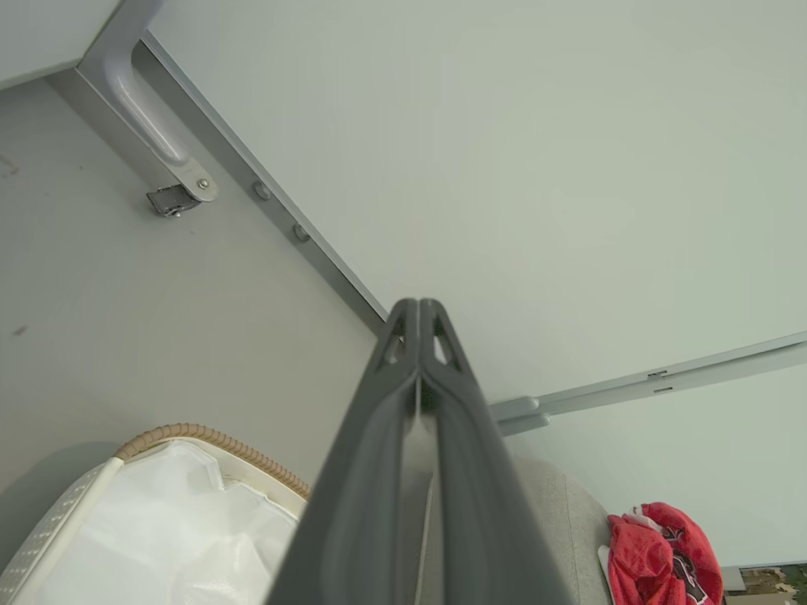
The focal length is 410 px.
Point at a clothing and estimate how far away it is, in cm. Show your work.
Pixel: (662, 555)
Edges: (608, 553), (714, 553)
Apparent span = 714 - 608 = 106 px
Real span ~ 13.9 cm
Depth = focal length * real span / apparent span = 410 * 13.9 / 106 = 53.8 cm
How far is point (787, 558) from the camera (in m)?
1.130
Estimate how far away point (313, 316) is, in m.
0.748
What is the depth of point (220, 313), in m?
0.589
